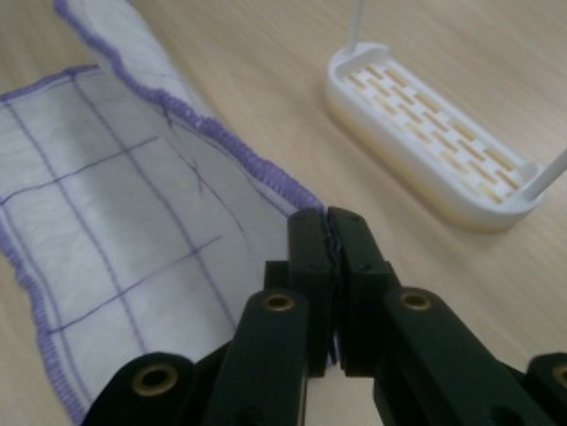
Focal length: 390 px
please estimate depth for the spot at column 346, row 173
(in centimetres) 25.7 cm from the camera.
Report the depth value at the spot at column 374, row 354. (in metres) The depth is 0.077 m.
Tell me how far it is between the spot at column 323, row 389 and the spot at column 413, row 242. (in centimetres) It's about 10.1 cm.
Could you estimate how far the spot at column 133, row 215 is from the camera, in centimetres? I'd say 23.2 cm.
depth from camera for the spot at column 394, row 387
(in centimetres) Its depth is about 6.6 cm.
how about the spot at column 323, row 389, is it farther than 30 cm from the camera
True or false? False.
